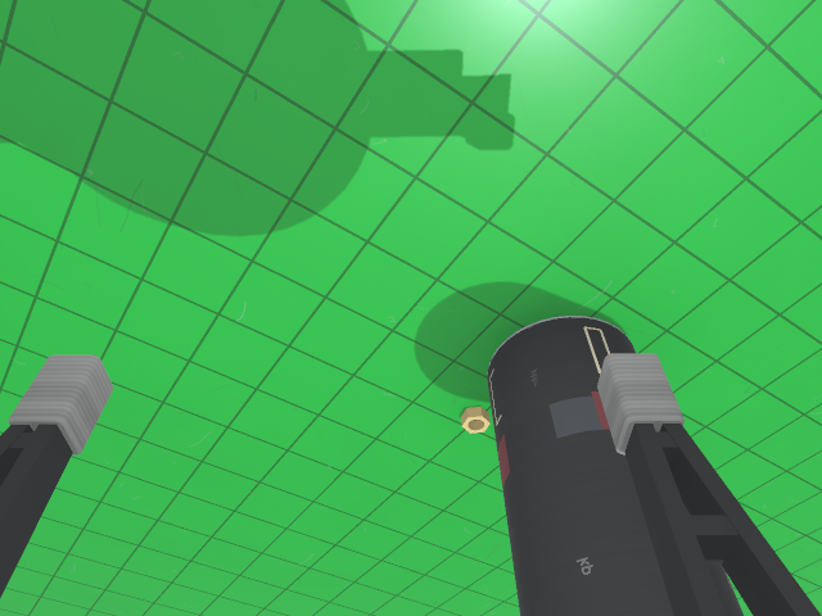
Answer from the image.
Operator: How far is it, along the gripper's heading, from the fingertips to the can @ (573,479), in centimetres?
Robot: 1.6
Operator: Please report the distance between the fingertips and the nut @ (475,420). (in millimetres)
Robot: 142
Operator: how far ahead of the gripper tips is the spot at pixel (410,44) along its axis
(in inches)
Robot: 3.2
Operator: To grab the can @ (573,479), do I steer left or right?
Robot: right
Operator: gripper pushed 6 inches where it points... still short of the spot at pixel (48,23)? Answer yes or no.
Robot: No
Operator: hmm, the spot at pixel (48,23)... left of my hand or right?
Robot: left
